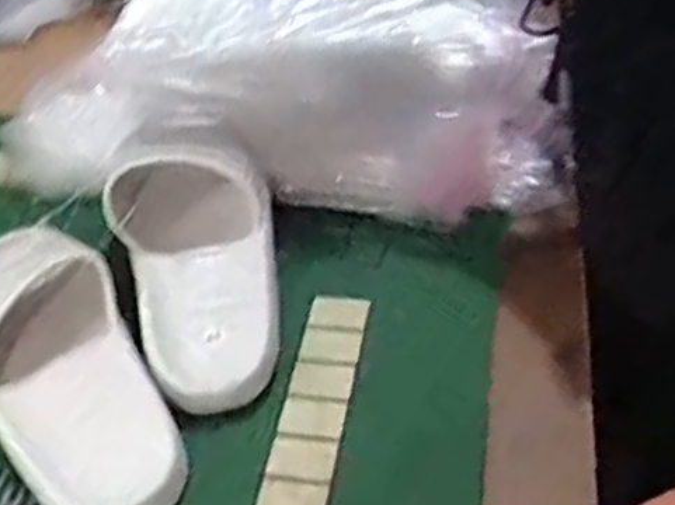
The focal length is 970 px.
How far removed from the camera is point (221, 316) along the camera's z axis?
2.077 ft

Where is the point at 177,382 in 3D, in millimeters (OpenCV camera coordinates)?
(-100, 81, 608)

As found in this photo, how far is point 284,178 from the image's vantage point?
2.440 feet

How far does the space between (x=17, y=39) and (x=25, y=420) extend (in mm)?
639

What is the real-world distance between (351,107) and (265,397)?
0.26 meters

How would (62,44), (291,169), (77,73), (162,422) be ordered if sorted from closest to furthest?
(162,422), (291,169), (77,73), (62,44)

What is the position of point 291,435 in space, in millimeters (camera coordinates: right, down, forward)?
(-29, 111, 598)

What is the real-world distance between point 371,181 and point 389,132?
0.140 ft

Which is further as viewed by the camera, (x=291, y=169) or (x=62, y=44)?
(x=62, y=44)

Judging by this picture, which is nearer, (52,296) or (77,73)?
(52,296)

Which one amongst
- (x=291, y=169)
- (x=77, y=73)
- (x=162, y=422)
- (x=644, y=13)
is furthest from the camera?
(x=77, y=73)

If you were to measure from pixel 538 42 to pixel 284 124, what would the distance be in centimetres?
27.6

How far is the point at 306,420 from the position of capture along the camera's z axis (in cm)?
60.7

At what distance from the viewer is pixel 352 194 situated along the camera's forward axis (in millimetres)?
746

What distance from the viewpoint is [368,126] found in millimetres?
756

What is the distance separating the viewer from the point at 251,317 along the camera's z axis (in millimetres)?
627

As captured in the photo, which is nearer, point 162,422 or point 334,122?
point 162,422

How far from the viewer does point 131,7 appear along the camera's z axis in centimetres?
103.5

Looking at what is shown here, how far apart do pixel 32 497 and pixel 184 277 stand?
0.570 feet

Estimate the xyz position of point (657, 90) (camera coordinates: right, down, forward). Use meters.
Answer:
(0.249, -0.127, 0.779)

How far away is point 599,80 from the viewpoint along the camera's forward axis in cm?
77.6

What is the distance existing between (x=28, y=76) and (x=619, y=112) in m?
0.67

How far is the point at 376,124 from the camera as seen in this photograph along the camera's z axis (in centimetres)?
76.1
